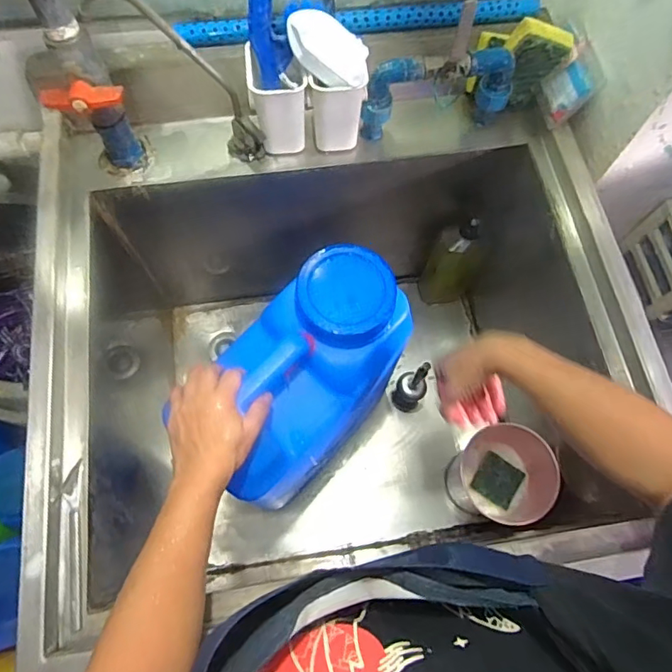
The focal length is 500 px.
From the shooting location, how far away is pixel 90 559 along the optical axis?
53.5 cm

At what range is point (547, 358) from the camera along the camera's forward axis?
0.494 metres

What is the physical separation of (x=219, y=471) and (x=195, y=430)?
0.052 metres

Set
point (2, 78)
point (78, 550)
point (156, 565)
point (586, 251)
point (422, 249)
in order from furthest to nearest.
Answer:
point (422, 249)
point (2, 78)
point (586, 251)
point (78, 550)
point (156, 565)

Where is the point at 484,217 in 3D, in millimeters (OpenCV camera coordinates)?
(263, -209, 884)

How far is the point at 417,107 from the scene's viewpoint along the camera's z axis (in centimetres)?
73.5

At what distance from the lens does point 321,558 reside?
90.6 cm

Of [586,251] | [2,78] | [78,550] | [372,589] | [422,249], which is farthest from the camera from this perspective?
[422,249]

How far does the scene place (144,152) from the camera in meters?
0.704

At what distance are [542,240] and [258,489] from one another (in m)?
0.532

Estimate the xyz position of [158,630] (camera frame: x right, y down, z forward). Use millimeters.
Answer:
(-139, 231, 385)

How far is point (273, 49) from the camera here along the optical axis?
628 mm

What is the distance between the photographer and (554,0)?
0.715m

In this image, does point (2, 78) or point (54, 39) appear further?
point (2, 78)

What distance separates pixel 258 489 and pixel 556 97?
659mm

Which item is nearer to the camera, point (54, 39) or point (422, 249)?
point (54, 39)

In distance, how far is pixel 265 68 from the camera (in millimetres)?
638

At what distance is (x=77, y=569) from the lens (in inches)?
20.53

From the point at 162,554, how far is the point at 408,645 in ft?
0.797

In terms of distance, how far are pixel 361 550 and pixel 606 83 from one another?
83.6 cm

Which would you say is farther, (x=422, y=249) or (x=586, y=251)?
(x=422, y=249)

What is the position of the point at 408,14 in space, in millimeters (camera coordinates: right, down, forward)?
(99, -438, 691)

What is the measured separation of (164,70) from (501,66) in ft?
1.478
